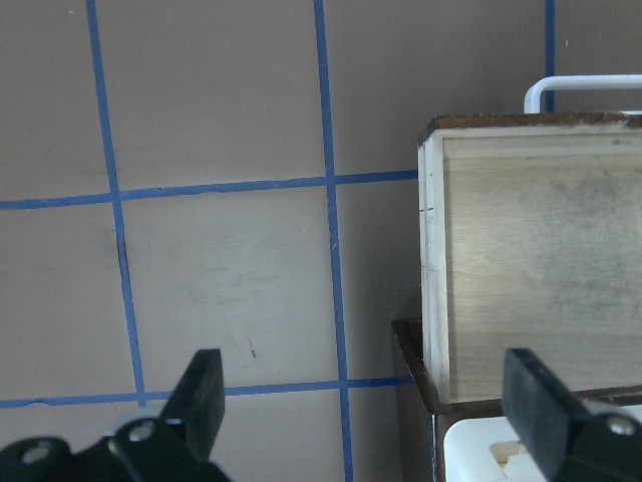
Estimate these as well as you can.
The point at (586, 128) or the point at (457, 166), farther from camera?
The point at (457, 166).
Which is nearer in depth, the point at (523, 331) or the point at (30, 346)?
The point at (523, 331).
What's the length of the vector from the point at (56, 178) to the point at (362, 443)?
Around 18 inches.
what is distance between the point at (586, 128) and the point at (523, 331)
Around 7 inches.
